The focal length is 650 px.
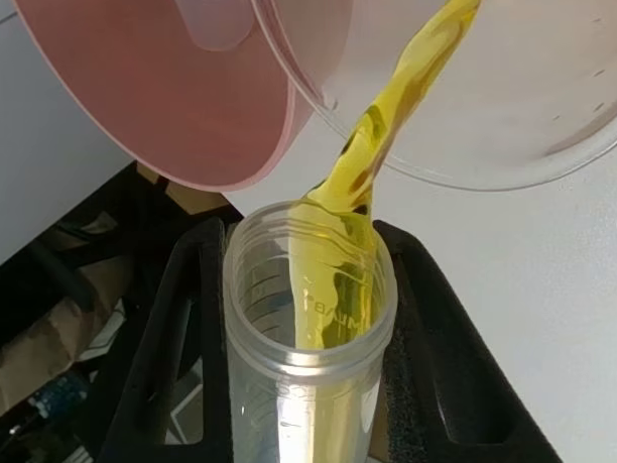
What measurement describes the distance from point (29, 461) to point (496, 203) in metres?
2.969

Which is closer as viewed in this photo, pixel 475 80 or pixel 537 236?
pixel 475 80

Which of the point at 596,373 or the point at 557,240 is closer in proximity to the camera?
the point at 557,240

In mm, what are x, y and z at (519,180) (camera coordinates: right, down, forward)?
(82, -20, 266)

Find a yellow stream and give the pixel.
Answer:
[413,70]

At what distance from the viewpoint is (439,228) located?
313 millimetres

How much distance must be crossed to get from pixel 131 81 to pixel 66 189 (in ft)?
1.522

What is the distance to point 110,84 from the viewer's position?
27.9 centimetres

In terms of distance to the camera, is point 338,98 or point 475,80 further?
point 338,98

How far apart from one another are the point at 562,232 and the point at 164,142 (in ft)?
0.540

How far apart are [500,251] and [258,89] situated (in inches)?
5.02

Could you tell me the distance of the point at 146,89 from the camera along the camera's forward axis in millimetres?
281

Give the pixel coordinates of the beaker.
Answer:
(564, 60)

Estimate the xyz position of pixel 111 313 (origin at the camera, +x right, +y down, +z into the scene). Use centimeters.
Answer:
(-35.5, 14.7, 113.7)

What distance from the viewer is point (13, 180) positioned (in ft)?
1.916

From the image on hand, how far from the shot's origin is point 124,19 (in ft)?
0.922

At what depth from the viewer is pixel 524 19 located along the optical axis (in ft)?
0.742

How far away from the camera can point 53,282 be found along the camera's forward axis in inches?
40.56

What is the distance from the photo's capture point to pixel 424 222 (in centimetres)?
31.7
